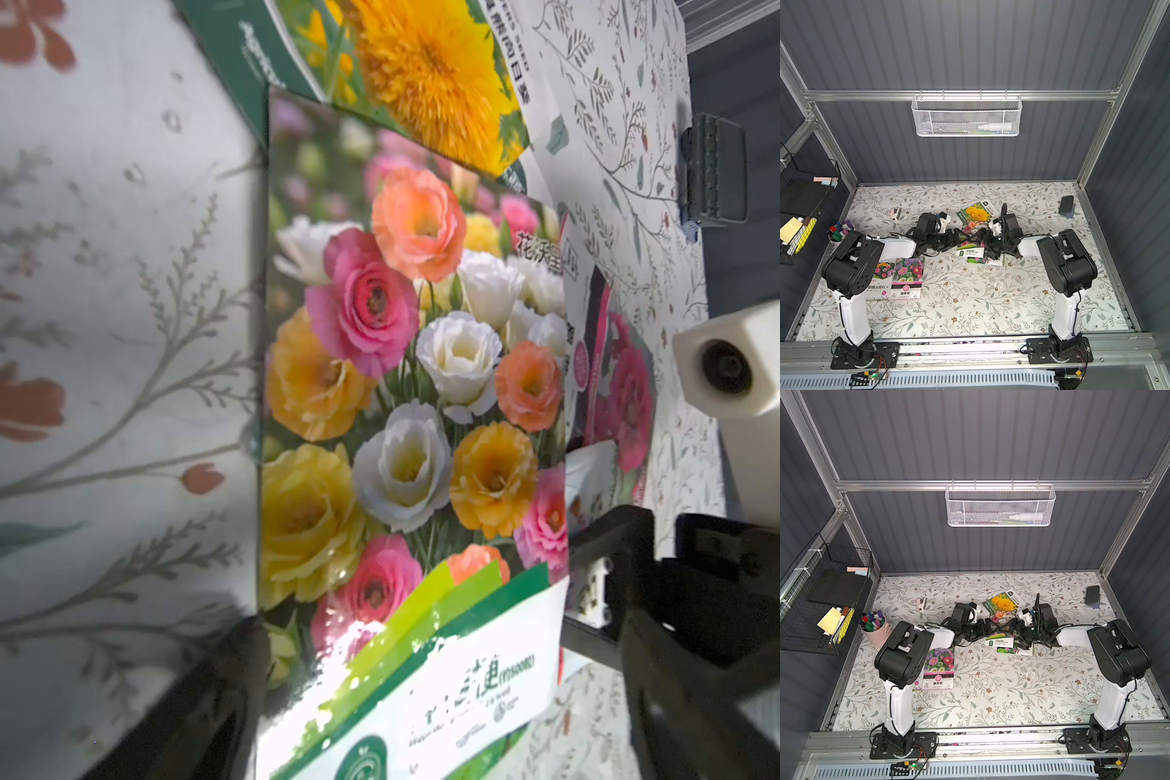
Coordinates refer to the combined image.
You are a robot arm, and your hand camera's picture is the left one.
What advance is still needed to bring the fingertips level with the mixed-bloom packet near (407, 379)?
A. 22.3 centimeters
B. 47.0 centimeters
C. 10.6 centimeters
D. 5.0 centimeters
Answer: D.
